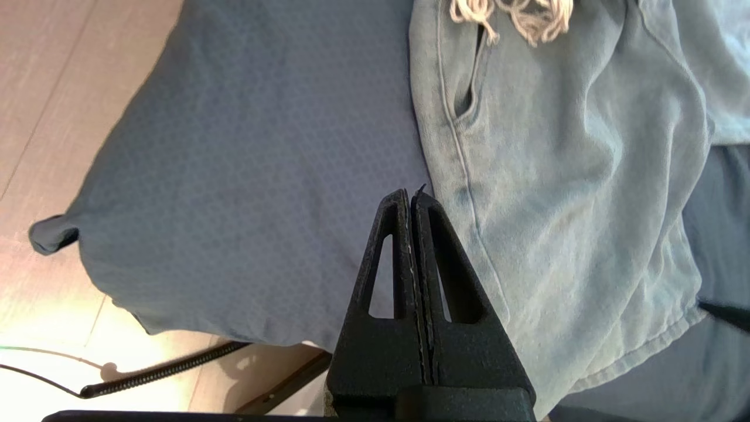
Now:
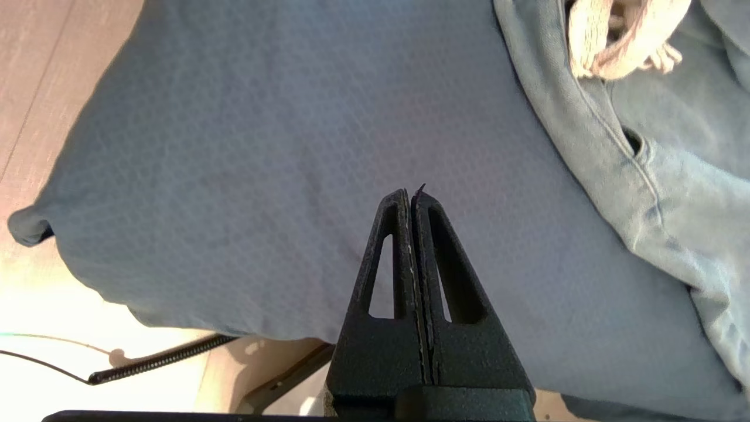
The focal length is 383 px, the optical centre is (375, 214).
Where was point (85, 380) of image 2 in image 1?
[77, 393]
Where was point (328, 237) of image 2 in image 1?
[327, 247]
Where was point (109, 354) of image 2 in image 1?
[101, 368]
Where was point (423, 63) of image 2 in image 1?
[412, 95]
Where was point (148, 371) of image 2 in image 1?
[140, 385]
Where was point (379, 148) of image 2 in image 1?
[373, 168]
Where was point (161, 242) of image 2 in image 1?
[178, 249]
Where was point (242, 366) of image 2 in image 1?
[234, 381]
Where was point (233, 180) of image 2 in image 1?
[245, 194]
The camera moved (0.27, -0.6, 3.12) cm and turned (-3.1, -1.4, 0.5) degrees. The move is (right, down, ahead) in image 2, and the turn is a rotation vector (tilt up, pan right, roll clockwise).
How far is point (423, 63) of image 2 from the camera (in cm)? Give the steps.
Match in image 1: (412, 95)
Lens distortion: small
Corrected for the turn = (412, 95) rotated by (3.1, 1.4, -0.5) degrees = (421, 71)
Parallax in y = 71 - 63 = 8 px, too small to triangulate
Depth by eye ~ 25.3 cm
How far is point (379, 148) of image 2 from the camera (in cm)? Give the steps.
Match in image 1: (373, 168)
Lens distortion: small
Corrected for the turn = (373, 168) rotated by (3.1, 1.4, -0.5) degrees = (382, 147)
Parallax in x = 382 - 379 = 3 px, too small to triangulate
Depth by eye ~ 24.5 cm
